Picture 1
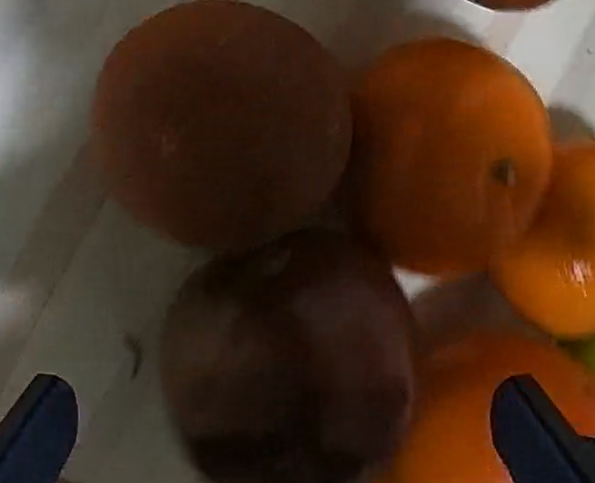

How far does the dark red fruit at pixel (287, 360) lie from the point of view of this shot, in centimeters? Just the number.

10.8

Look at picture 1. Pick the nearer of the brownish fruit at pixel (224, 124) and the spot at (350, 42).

brownish fruit at pixel (224, 124)

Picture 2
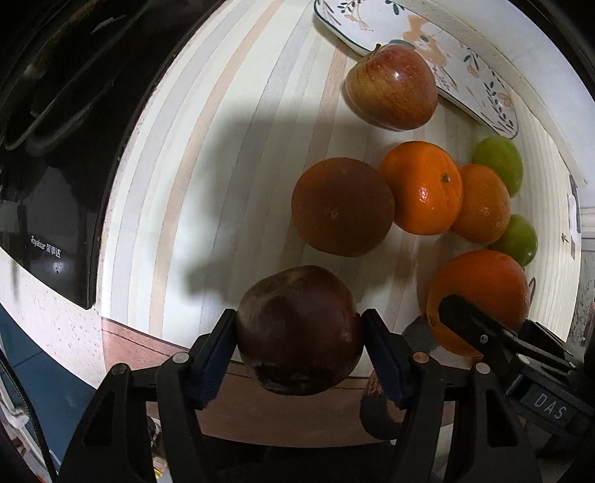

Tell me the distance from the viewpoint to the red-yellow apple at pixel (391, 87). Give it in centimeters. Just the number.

10.0

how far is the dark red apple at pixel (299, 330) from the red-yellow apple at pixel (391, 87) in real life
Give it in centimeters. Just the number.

14.0

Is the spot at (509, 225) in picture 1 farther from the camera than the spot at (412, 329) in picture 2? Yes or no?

No.

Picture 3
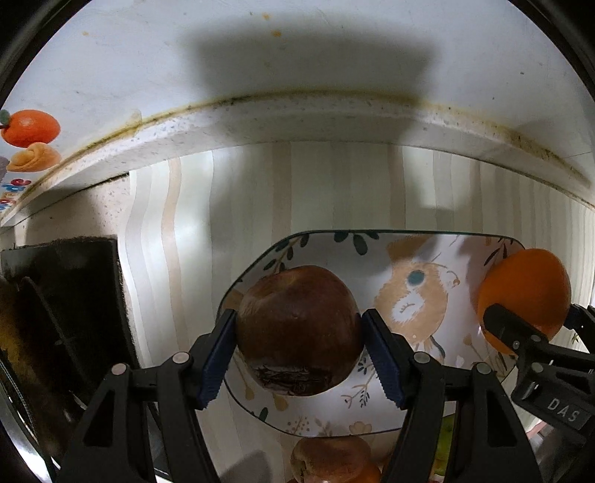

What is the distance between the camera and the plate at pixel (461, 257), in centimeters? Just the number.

13.3

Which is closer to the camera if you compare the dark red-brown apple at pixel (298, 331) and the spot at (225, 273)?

dark red-brown apple at pixel (298, 331)

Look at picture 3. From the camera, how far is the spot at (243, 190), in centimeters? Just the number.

15.1

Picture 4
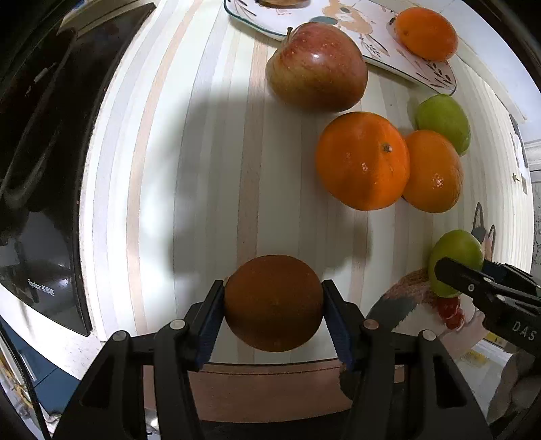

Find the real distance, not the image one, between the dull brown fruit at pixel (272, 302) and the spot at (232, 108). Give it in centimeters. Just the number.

12.9

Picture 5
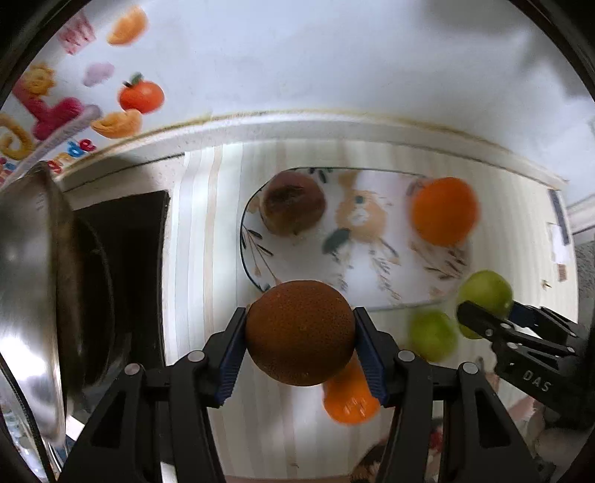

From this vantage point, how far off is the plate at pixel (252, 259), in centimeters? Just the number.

22.6

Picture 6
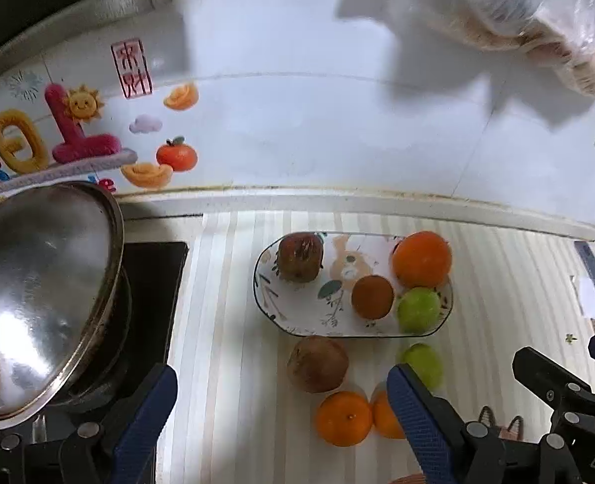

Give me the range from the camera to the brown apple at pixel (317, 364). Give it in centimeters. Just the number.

29.3

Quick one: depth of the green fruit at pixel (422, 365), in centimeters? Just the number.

30.5

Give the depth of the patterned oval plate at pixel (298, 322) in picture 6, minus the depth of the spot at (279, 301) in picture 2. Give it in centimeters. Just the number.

28.1

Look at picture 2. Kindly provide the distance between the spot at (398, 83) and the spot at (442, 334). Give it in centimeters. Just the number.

16.1

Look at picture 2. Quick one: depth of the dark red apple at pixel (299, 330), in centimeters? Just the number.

8.3

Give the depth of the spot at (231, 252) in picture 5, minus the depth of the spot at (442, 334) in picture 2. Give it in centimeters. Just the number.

12.7

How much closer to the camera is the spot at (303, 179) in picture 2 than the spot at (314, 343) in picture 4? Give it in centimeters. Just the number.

3.3

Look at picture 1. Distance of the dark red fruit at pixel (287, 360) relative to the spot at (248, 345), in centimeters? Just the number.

0.8

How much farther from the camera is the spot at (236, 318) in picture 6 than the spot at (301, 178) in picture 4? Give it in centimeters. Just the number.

24.6

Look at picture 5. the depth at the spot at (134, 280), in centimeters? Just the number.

23.3

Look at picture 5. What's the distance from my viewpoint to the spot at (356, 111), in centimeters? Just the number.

24.0

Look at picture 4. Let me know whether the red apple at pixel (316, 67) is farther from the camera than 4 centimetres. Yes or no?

Yes.

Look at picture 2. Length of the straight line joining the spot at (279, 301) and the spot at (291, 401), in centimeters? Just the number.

11.0

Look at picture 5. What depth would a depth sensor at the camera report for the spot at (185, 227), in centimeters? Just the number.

25.4

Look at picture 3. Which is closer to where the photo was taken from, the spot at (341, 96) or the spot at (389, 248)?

spot at (341, 96)

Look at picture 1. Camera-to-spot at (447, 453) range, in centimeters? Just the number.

13.8

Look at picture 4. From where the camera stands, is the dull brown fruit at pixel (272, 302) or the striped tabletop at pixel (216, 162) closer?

dull brown fruit

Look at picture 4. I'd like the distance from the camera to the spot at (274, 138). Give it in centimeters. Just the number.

13.3

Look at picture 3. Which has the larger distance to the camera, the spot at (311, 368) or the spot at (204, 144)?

spot at (204, 144)

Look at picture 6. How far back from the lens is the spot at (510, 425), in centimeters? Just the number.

29.4

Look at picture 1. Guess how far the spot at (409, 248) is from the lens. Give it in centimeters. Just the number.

12.7

